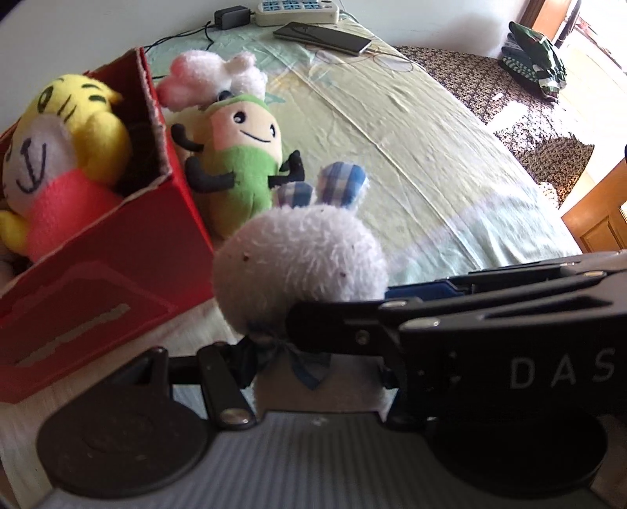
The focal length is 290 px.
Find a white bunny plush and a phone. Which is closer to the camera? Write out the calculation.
White bunny plush: at (299, 251), depth ~ 10.7 cm
Phone: at (334, 39), depth ~ 39.8 cm
Compare the depths: 10.7 < 39.8
Answer: white bunny plush
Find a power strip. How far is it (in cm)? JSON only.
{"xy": [270, 13], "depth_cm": 41.0}
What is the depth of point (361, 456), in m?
0.048
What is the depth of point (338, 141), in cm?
30.0
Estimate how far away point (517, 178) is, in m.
0.310
